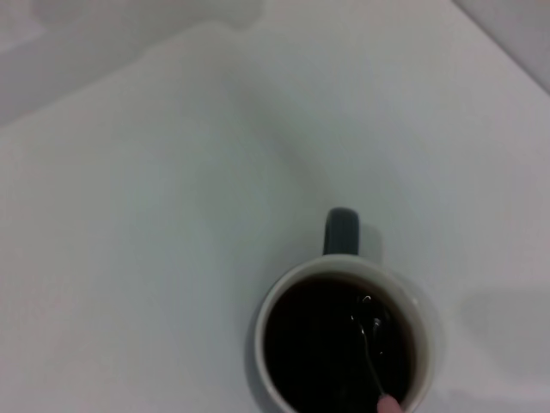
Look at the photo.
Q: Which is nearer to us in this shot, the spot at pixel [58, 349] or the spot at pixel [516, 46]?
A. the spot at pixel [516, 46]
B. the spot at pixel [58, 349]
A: B
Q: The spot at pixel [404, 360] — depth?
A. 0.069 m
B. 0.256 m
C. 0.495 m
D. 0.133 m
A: B
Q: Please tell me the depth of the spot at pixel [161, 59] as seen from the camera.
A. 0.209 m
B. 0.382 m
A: B
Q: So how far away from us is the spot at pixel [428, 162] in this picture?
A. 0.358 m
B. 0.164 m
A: A
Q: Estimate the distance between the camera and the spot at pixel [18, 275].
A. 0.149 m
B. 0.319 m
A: B
